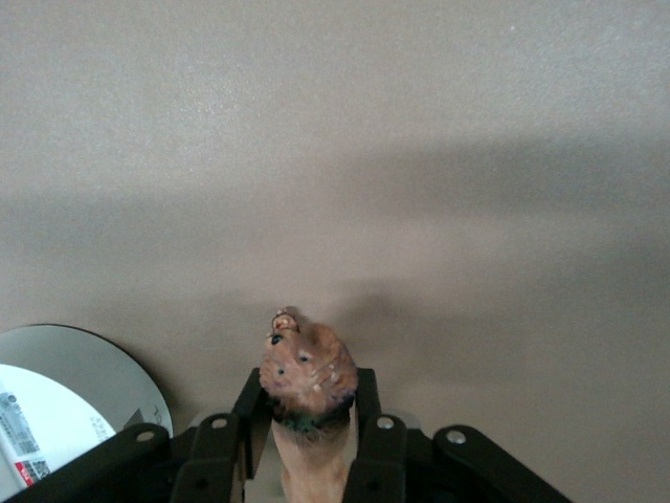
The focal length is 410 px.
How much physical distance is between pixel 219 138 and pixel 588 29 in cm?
15.6

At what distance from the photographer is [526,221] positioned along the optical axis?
0.179 meters

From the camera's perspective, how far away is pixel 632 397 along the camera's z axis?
19.9cm

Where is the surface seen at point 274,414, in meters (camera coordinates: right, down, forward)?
(-0.021, 0.053, 0.135)

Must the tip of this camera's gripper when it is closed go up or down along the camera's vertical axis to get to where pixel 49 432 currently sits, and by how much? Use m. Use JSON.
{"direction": "down", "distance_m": 0.020}

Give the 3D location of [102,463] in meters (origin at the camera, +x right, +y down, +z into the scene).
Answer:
(-0.058, 0.051, 0.098)

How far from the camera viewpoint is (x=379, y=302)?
19.2 centimetres

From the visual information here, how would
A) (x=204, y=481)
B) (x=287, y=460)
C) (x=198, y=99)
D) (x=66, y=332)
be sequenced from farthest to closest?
(x=66, y=332) → (x=198, y=99) → (x=287, y=460) → (x=204, y=481)

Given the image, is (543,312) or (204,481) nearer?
(204,481)

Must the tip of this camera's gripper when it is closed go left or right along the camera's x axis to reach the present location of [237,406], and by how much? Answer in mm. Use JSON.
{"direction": "left", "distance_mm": 23}

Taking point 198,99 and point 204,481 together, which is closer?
point 204,481

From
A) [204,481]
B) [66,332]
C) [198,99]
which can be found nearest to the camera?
[204,481]

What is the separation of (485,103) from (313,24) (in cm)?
7.7

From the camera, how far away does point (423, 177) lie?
176 millimetres

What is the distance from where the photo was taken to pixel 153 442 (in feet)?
0.352

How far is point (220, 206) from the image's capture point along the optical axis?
184 millimetres

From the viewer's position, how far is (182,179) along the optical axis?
7.15 inches

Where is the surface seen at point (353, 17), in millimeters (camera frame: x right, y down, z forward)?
(6, -95, 161)

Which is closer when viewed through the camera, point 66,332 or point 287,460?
point 287,460

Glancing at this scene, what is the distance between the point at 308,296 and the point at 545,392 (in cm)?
12.8

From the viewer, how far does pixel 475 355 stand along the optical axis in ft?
0.647

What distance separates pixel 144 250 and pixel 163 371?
0.211ft

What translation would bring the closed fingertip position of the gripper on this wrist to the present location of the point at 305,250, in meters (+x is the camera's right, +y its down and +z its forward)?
(-0.005, -0.065, 0.023)

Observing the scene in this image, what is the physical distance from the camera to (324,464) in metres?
0.147

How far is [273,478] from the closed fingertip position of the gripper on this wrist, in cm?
8.7

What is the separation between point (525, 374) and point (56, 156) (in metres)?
0.243
